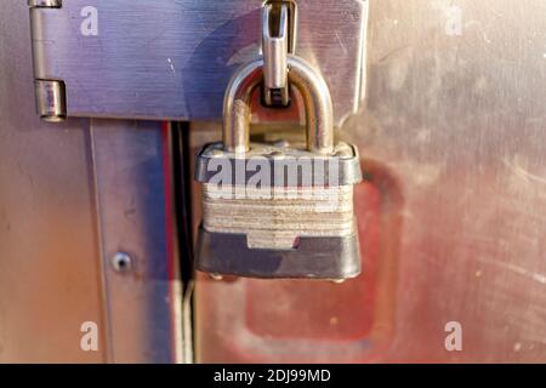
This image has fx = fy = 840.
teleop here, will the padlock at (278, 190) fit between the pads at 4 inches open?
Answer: Yes
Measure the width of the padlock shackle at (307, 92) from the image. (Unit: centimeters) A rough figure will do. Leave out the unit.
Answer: 3
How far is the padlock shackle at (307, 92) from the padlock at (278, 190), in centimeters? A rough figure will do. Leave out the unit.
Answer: 3
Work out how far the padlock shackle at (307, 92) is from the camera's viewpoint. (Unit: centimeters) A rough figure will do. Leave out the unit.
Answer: 23
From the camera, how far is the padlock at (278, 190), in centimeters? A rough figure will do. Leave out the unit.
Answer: 23
